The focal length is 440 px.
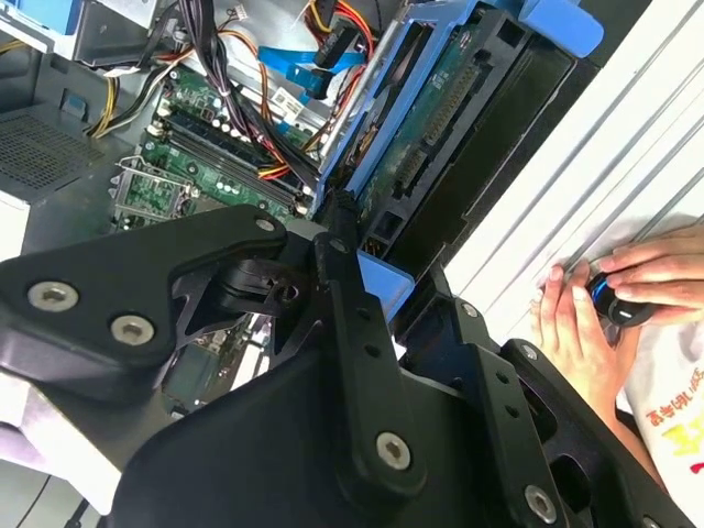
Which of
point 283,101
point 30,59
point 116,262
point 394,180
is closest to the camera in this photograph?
point 116,262

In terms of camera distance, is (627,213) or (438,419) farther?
(627,213)

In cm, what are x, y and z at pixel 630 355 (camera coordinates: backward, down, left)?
(-47.4, 10.3, -30.9)

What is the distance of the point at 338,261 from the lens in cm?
10.6

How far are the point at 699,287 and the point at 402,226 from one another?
1.326 ft

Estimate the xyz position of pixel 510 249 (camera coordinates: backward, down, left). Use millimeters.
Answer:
(-469, -14, -173)

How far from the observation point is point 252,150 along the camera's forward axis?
1.303 ft

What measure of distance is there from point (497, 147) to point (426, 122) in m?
0.02

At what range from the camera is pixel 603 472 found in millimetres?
87

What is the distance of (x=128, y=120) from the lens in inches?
15.48

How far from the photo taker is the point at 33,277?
0.06 metres

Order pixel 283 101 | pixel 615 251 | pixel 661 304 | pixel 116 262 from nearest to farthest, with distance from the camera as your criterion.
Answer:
pixel 116 262 < pixel 283 101 < pixel 661 304 < pixel 615 251

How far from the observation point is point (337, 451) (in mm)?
64

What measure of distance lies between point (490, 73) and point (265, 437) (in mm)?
93

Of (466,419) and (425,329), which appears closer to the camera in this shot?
(466,419)

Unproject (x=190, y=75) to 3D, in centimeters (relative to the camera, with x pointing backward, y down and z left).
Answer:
(-38.0, -16.4, 13.9)

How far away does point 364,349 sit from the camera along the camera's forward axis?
8.0 cm

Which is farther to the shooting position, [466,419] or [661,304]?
[661,304]

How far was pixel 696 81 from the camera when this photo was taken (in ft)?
1.25

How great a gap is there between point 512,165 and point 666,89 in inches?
15.26

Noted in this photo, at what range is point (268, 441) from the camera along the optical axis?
0.208ft

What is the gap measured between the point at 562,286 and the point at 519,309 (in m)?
0.06
